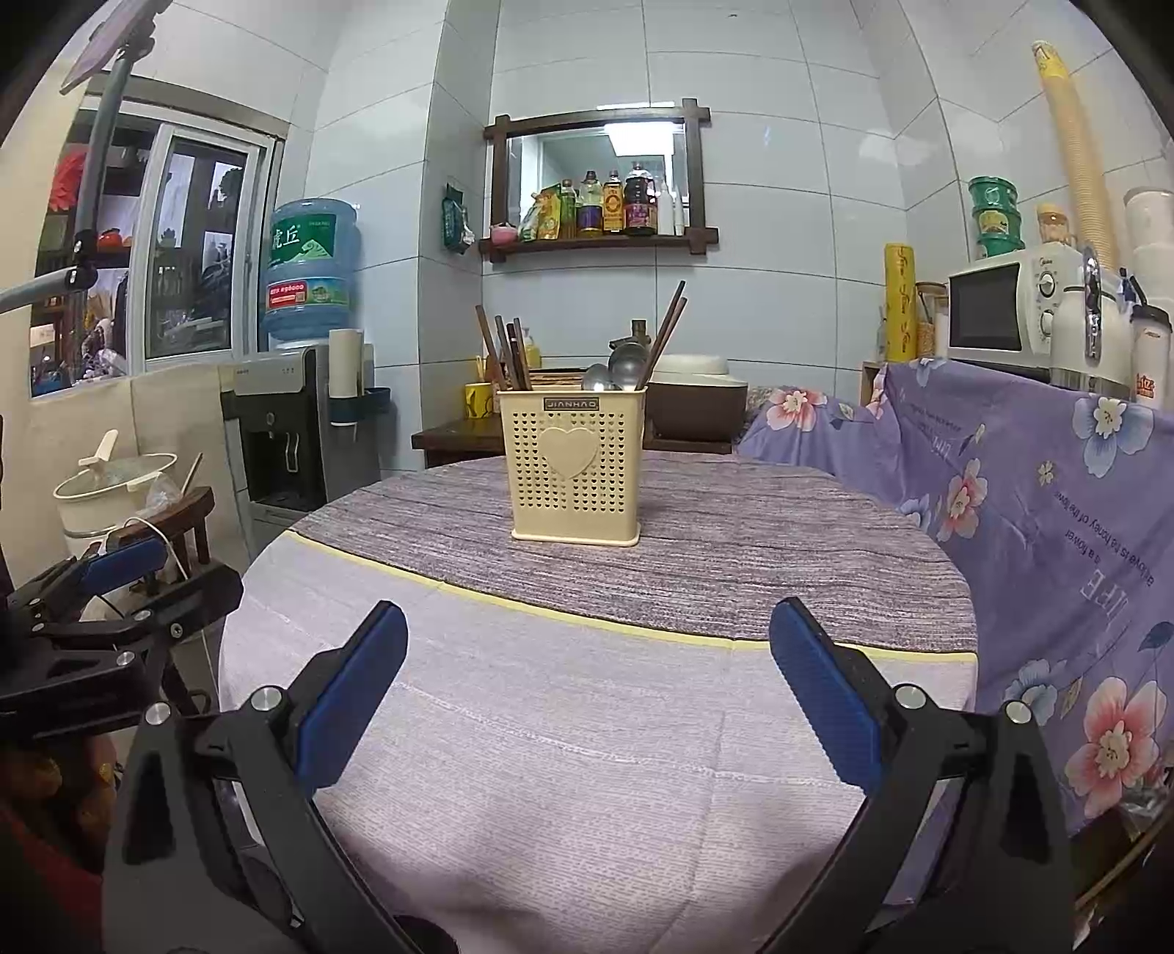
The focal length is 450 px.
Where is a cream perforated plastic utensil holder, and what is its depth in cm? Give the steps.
Position in the image: (572, 445)
Edge pixels: (572, 390), (572, 541)
Size in pixels = 541 - 390 = 151 px
True size ≈ 15.4 cm
Distance = focal length × true size / size in pixels = 450 × 15.4 / 151 = 45.9 cm
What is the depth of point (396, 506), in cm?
56.9
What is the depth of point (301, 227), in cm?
85.1
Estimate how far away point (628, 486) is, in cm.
43.5
